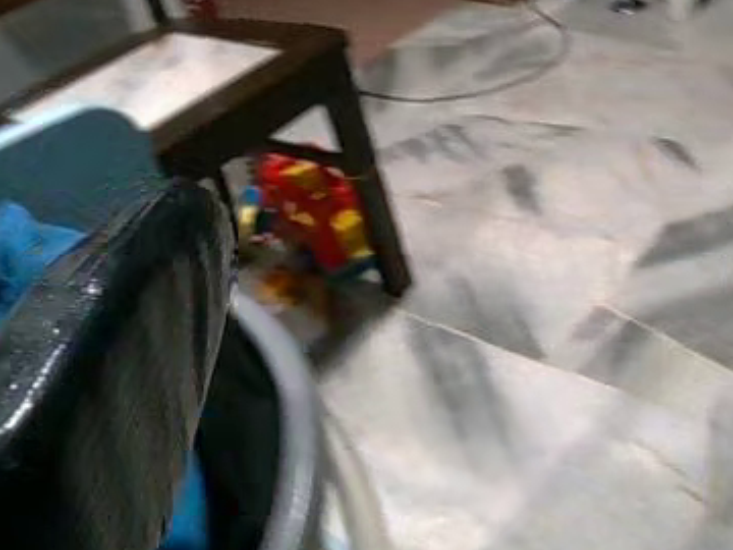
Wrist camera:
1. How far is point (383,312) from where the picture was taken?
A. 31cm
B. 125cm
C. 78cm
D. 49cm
B. 125cm
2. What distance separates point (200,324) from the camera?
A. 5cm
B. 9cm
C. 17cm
B. 9cm
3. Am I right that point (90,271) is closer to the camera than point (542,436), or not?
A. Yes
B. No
A. Yes
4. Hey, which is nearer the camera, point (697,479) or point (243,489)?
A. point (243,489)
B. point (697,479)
A. point (243,489)
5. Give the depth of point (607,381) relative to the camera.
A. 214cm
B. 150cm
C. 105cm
C. 105cm
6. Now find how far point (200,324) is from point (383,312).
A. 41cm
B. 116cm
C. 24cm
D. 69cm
B. 116cm
